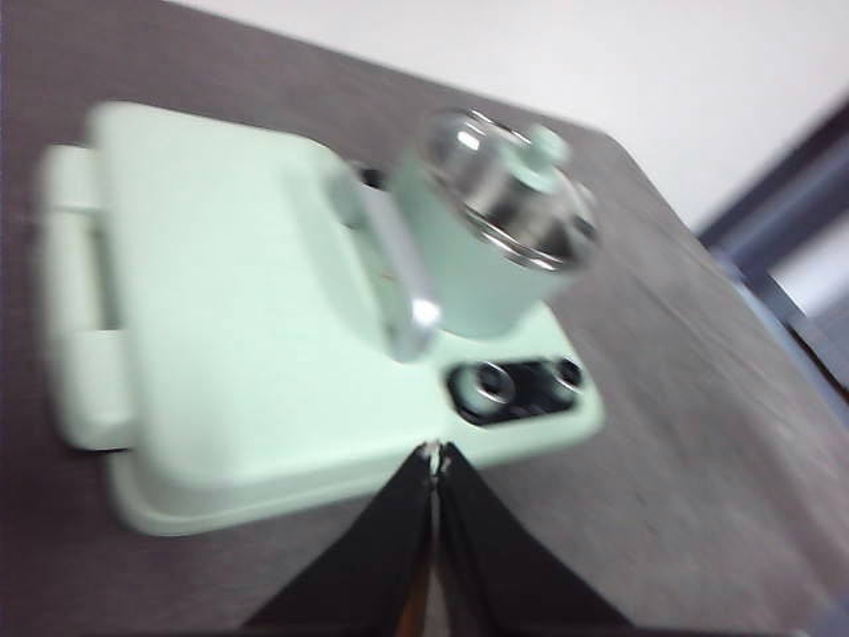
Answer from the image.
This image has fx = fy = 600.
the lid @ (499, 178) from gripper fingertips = 33 cm
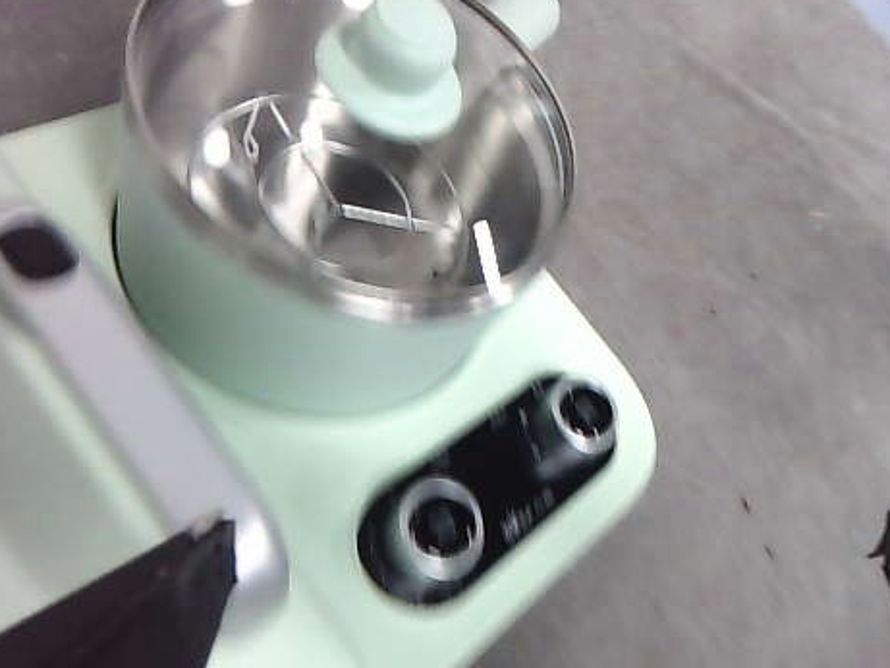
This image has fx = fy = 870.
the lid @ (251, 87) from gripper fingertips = 26 cm
